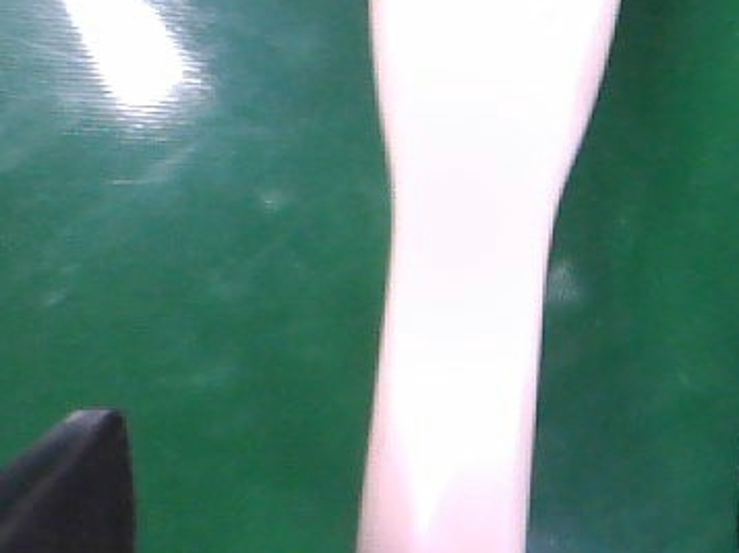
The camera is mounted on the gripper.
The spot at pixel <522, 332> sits 14.8 centimeters from the camera.
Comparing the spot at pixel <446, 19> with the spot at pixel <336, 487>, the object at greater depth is the spot at pixel <336, 487>.
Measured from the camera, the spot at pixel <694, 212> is 20.8 centimeters away.
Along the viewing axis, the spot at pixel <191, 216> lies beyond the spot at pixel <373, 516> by 6.2 centimeters.
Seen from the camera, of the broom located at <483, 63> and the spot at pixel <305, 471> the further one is the spot at pixel <305, 471>.
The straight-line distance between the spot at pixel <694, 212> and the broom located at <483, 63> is 8.4 centimeters.
